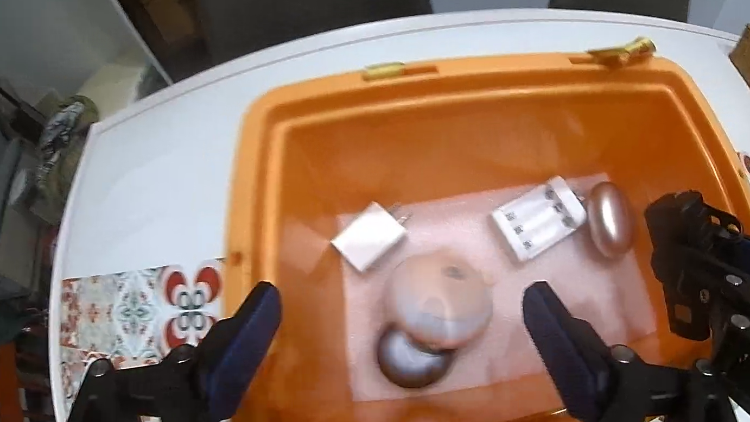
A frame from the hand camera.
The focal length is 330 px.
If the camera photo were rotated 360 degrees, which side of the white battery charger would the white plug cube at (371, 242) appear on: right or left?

left

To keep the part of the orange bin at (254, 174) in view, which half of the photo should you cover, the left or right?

right

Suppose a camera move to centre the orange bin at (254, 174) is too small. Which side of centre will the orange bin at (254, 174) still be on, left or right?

left

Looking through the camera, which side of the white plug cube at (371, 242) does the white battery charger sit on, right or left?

right

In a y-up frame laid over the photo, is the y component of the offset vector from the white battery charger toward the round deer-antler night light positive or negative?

negative

